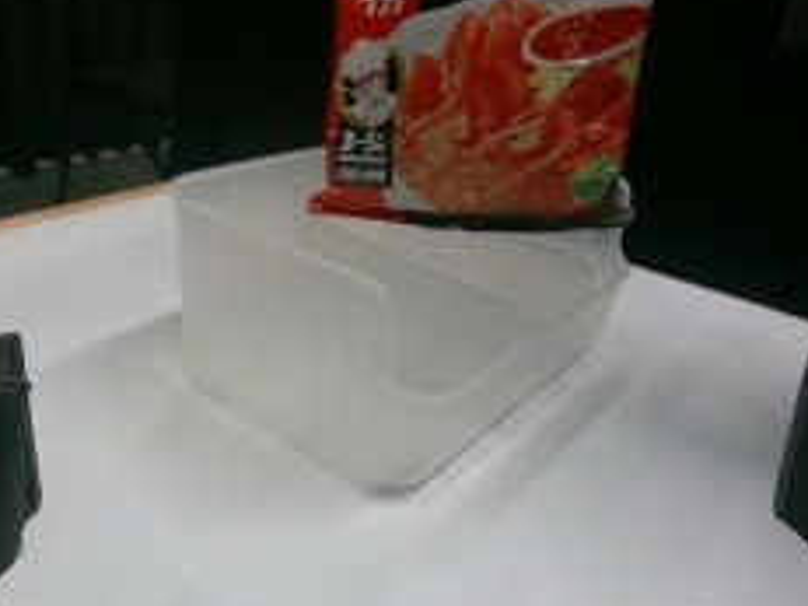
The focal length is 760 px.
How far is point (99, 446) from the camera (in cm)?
31.0
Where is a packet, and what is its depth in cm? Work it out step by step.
Position in the image: (491, 8)
Edge pixels: (332, 55), (636, 81)
Size in pixels = √((636 − 332)² + (81 − 55)²) = 305 px
Real size ≈ 13.6 cm
Distance from the camera = focal length × real size ÷ size in pixels = 760 × 13.6 ÷ 305 = 33.9 cm
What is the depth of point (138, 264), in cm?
46.6
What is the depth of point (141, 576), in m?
0.253
